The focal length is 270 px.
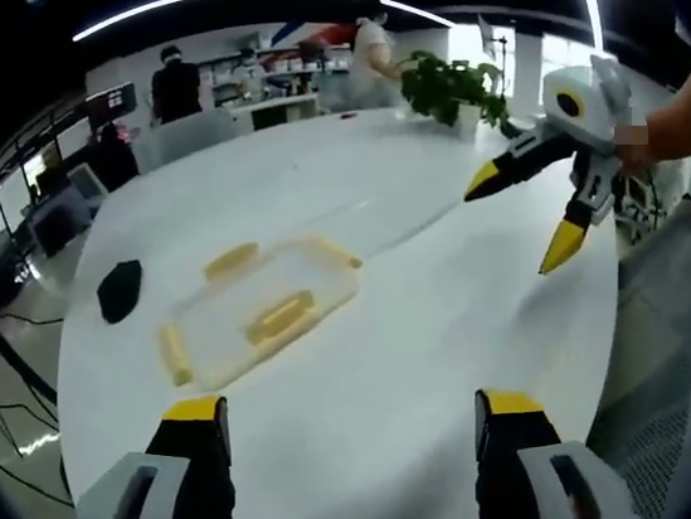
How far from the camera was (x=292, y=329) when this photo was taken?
0.661 ft

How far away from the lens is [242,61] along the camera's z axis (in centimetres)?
345.6

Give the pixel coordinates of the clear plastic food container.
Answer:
(263, 310)

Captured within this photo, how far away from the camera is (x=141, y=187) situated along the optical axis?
0.666 metres

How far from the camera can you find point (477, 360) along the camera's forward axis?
17.8cm

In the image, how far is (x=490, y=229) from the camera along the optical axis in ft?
1.042

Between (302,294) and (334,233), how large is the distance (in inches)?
5.47

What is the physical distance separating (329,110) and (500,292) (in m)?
2.362

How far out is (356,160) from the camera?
55.1 centimetres

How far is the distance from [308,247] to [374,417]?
20.1cm

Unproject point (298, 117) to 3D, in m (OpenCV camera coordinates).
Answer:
(-0.651, -1.974, 3.318)

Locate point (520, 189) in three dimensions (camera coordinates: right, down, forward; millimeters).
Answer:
(337, -140, 426)

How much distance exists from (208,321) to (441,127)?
3.198ft

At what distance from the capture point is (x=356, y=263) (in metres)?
0.269

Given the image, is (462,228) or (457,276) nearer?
(457,276)

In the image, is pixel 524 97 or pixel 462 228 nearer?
pixel 462 228

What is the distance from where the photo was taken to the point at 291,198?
0.418 metres

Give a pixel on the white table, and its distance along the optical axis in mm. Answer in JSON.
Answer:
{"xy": [421, 348], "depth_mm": 194}

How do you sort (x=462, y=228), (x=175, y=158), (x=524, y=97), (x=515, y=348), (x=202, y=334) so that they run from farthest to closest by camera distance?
(x=524, y=97)
(x=175, y=158)
(x=462, y=228)
(x=202, y=334)
(x=515, y=348)
